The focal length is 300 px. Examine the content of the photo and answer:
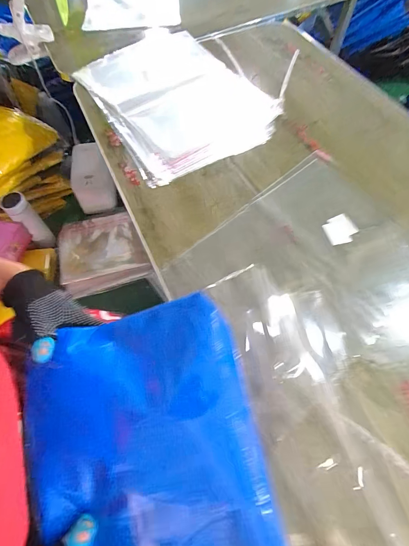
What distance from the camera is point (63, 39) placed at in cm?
79.5

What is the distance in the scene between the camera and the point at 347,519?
320mm

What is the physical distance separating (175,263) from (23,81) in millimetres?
964

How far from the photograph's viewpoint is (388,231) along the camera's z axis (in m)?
0.493

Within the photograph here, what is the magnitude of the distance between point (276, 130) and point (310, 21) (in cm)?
103.0

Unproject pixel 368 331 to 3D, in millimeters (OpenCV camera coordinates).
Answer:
(216, 74, 417)

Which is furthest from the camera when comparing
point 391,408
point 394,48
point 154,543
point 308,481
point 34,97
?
point 394,48

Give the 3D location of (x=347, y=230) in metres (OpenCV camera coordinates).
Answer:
(0.227, -0.070, 0.488)

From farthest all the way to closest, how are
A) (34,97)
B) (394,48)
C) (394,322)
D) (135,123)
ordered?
1. (394,48)
2. (34,97)
3. (135,123)
4. (394,322)

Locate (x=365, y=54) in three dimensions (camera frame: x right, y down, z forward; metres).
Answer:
(0.740, -1.013, 1.352)

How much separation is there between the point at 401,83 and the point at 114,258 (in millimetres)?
1658

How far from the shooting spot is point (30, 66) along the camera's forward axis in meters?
0.876

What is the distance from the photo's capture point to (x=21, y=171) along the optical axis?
31.51 inches

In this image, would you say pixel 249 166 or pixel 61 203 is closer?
pixel 249 166

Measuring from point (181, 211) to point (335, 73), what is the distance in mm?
510

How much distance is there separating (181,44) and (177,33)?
0.048m

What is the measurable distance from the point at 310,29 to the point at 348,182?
1.151 metres

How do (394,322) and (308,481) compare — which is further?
(394,322)

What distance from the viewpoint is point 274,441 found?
1.159 feet

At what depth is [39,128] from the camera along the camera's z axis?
803mm

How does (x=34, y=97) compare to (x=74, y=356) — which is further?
(x=34, y=97)

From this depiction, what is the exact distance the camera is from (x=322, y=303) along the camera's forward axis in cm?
42.7

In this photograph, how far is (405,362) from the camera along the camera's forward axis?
0.401m
